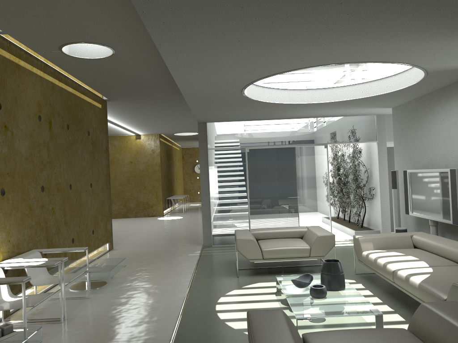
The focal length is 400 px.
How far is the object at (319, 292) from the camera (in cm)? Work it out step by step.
Edge pixels: (309, 291), (327, 291)
Physical span ≈ 18.5 cm
Span in pixels = 327 - 309 = 18 px
Distance from the camera = focal length · physical span / span in pixels = 400 · 18.5 / 18 = 411.1 cm
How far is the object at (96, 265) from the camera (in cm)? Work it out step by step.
Edge pixels: (89, 266), (105, 265)
Physical span ≈ 24.0 cm
Span in pixels = √((105 - 89)² + (266 - 265)²) = 16 px
Distance from the camera = focal length · physical span / span in pixels = 400 · 24.0 / 16 = 600.0 cm
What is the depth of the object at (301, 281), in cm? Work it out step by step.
Edge pixels: (294, 284), (312, 276)
Physical span ≈ 23.6 cm
Span in pixels = √((312 - 294)² + (284 - 276)²) = 20 px
Distance from the camera = focal length · physical span / span in pixels = 400 · 23.6 / 20 = 472.0 cm
